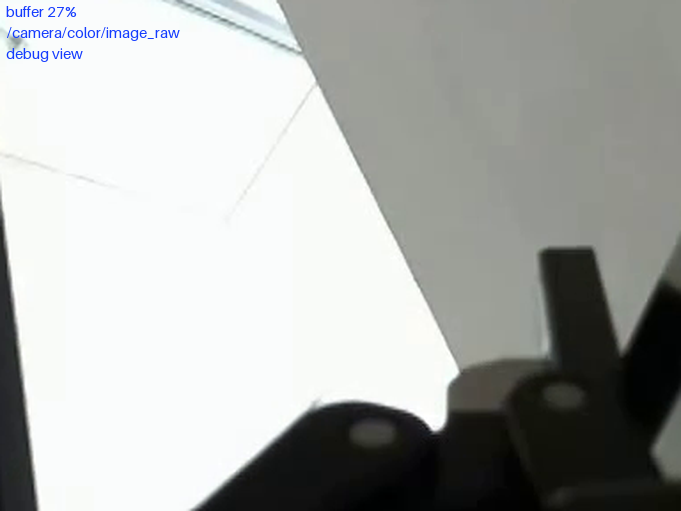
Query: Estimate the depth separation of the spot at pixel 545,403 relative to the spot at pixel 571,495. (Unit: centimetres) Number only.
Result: 2.1
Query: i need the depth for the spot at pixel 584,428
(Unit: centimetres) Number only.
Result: 12.1
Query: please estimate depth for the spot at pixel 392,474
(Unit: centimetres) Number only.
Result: 11.5
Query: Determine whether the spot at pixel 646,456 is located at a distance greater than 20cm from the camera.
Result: no
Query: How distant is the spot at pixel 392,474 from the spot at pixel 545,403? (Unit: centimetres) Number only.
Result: 1.9
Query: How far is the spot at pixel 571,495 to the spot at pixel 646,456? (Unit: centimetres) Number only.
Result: 1.6
